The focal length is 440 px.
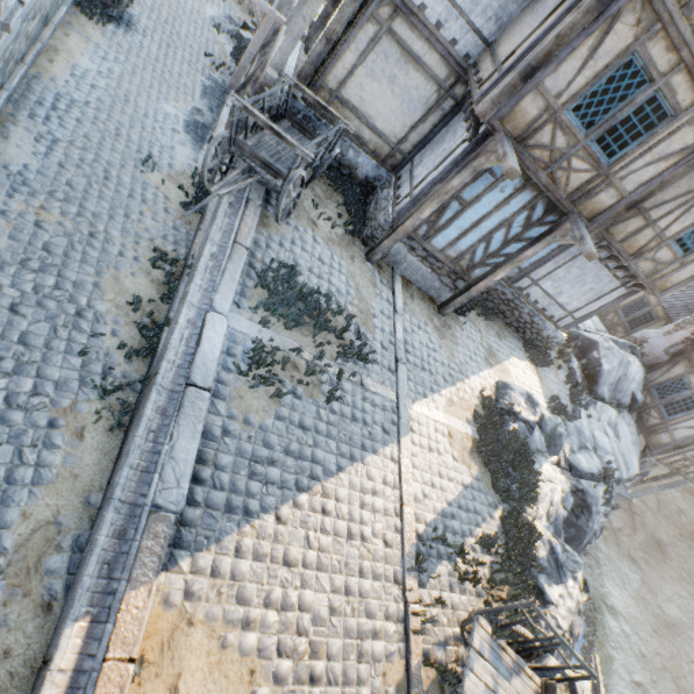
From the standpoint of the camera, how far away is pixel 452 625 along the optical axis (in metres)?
7.13

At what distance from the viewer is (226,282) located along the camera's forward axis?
290 inches

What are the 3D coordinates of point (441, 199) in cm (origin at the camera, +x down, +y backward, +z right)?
(-319, -922, 207)

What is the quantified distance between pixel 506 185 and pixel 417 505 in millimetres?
6984

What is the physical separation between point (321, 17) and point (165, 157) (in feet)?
18.2

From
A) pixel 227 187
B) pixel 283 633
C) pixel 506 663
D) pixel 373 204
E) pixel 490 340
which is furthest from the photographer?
pixel 490 340

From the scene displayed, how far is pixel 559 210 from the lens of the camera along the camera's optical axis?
31.6ft

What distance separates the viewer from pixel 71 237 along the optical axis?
7986 millimetres

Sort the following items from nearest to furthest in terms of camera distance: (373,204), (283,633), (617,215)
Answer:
(283,633)
(617,215)
(373,204)

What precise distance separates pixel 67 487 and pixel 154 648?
2165 mm

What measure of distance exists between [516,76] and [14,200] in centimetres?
902

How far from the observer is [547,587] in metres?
8.86

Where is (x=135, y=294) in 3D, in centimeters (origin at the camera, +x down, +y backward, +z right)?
(-90, -765, -356)

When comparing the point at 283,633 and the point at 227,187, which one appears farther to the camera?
the point at 227,187

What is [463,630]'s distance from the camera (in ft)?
22.9

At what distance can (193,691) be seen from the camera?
15.4 feet

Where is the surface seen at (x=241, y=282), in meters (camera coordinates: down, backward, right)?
(-1.15, -7.79, -1.82)

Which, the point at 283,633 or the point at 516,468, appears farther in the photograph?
the point at 516,468

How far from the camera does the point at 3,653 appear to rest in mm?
4382

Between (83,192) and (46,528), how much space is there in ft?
21.4

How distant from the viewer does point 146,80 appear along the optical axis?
44.1ft

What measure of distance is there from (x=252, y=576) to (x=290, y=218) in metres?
6.95

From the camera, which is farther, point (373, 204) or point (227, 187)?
point (373, 204)
